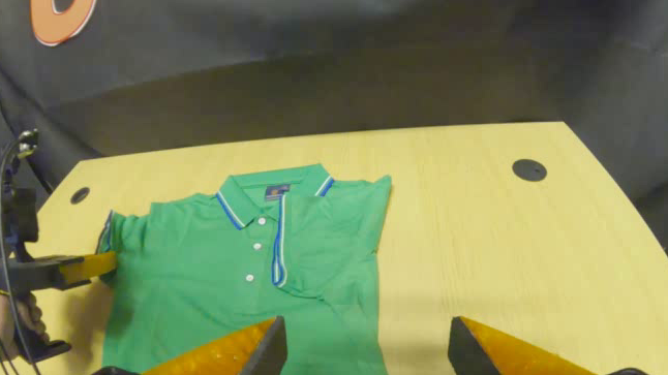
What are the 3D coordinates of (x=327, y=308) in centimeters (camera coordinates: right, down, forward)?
(-0.9, 13.8, 31.4)

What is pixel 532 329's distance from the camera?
0.825ft

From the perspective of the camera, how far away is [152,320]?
0.999 ft

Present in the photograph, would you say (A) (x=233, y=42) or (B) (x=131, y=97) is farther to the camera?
(B) (x=131, y=97)

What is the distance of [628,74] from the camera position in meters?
0.371

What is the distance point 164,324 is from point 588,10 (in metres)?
0.737

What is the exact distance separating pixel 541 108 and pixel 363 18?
37.4 centimetres

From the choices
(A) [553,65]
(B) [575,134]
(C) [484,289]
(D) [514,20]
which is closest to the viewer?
(C) [484,289]

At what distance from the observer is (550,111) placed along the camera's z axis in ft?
1.666

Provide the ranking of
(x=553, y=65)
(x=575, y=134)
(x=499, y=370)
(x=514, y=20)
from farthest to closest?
(x=575, y=134) → (x=553, y=65) → (x=514, y=20) → (x=499, y=370)

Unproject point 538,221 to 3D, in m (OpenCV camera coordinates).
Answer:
(0.255, 0.051, 0.359)

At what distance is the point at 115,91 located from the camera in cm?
52.0

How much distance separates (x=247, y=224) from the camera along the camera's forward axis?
0.435 meters

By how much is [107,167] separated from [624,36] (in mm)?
1060

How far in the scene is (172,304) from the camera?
32.2cm

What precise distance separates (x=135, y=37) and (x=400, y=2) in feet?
1.450

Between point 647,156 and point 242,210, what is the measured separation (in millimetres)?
718

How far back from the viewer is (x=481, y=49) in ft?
1.375

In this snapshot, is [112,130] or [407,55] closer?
[407,55]

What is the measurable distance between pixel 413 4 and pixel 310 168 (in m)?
0.313

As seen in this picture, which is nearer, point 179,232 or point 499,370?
point 499,370

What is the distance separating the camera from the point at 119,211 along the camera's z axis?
0.494 metres

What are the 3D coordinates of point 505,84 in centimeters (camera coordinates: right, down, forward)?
(28.0, -19.5, 47.1)
